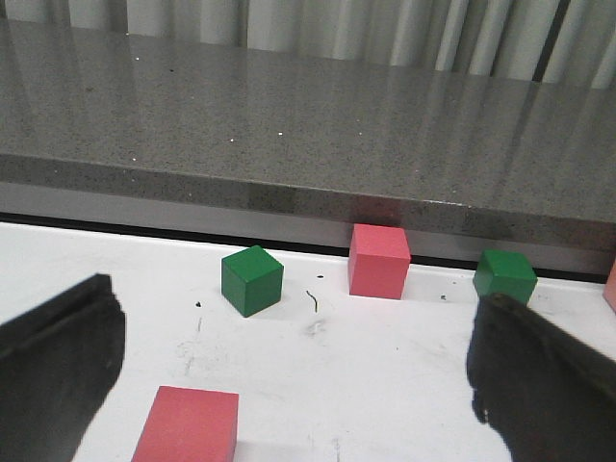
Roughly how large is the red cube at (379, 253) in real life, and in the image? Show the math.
Real size: about 8.2 cm
Opposite edges: (375, 297), (383, 226)
Size in the image = sqrt((383 - 375)^2 + (297 - 226)^2) = 71 px
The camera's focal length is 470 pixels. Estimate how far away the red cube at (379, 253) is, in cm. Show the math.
Distance = focal length * real size / size in the image = 470 * 8.2 / 71 = 54.3 cm
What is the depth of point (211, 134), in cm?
65.2
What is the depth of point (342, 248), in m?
0.605
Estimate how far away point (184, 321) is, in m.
0.480
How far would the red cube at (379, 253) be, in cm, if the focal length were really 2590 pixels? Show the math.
Distance = focal length * real size / size in the image = 2590 * 8.2 / 71 = 299.1 cm
